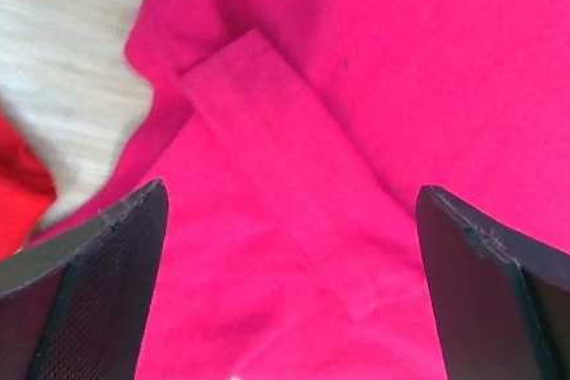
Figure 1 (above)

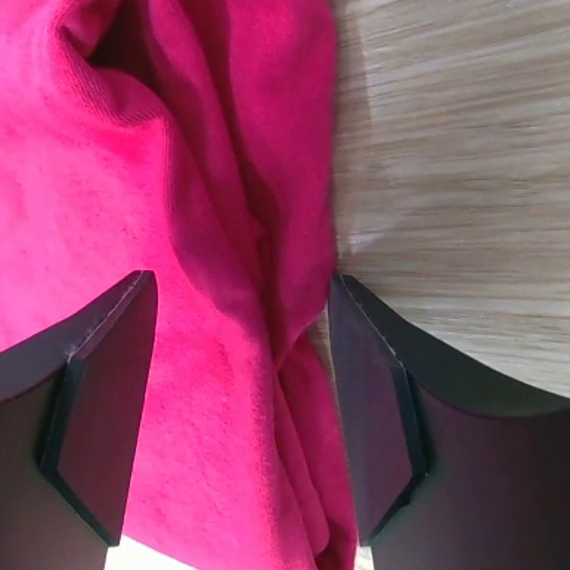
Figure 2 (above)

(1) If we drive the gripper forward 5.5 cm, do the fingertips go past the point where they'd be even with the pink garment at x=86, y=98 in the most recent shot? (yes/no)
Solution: yes
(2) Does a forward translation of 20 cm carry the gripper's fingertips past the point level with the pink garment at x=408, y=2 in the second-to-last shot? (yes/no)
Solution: yes
